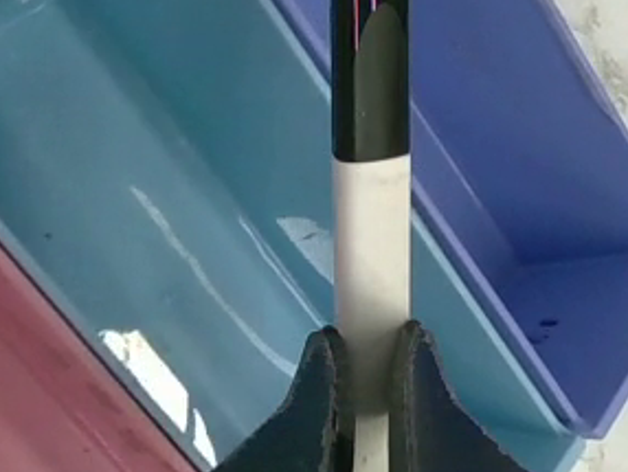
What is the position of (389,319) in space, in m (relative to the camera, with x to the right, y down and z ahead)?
(0.012, 0.013, 0.138)

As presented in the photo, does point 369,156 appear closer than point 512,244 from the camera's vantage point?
Yes

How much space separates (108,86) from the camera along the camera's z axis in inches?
9.18

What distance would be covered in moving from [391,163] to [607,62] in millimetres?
239

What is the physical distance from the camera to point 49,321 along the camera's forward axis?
15.4 cm

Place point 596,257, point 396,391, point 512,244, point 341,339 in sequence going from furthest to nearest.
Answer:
1. point 512,244
2. point 596,257
3. point 341,339
4. point 396,391

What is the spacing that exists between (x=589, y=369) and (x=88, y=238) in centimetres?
13.8

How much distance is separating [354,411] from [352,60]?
5.2 cm

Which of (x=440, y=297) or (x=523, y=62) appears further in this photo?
(x=523, y=62)

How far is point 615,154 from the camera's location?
242mm

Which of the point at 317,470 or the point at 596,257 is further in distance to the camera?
the point at 596,257

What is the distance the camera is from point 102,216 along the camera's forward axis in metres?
0.229

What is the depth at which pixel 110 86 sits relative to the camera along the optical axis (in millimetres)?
234

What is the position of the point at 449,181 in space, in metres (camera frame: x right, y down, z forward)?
(0.046, -0.018, 0.290)

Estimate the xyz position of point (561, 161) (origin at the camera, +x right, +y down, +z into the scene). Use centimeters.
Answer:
(7.5, -2.3, 25.8)

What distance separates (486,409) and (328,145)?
3.31 inches

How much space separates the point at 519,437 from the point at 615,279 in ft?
0.214

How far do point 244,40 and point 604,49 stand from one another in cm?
19.7

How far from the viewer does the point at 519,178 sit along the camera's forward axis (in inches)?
10.83

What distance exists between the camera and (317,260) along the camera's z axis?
9.48 inches

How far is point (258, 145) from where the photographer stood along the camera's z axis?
0.222 meters

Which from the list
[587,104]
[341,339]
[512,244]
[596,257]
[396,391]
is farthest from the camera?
[512,244]

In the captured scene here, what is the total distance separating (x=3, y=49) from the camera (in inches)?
8.69
